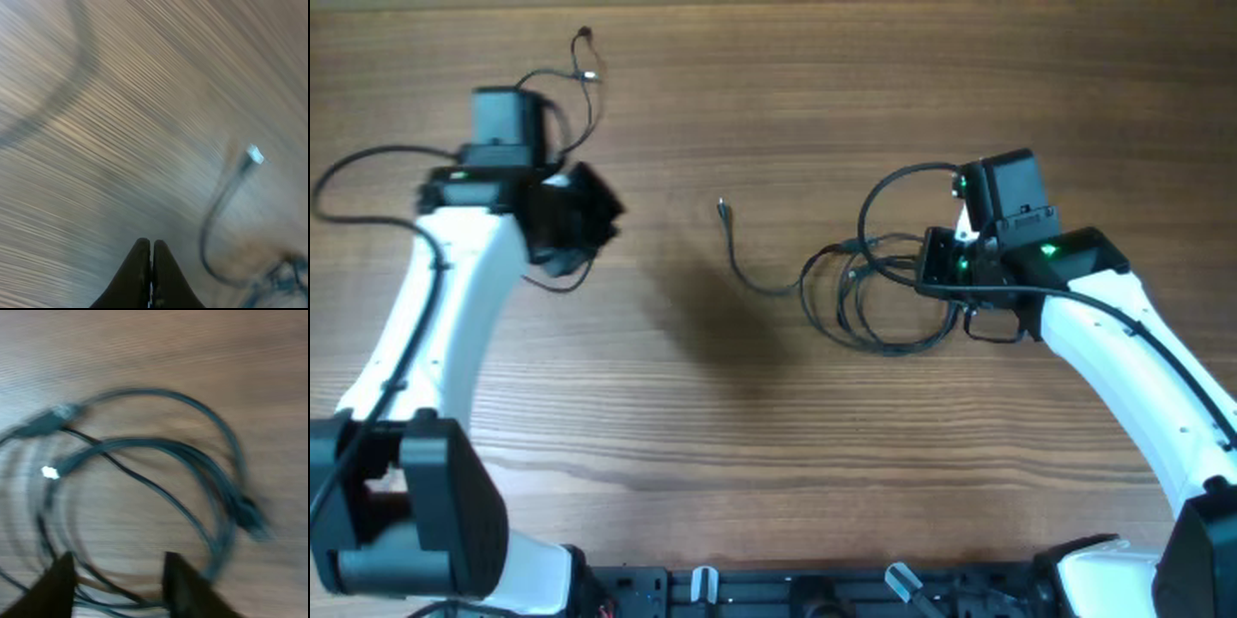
The actual distance between the point at x=134, y=461 and the coil near x=134, y=448 is close to one centimetre.
From where the picture was taken, the coil near x=134, y=448 is about nineteen centimetres away.
In this image, the depth of the point at x=247, y=355 is roughly eighteen centimetres.
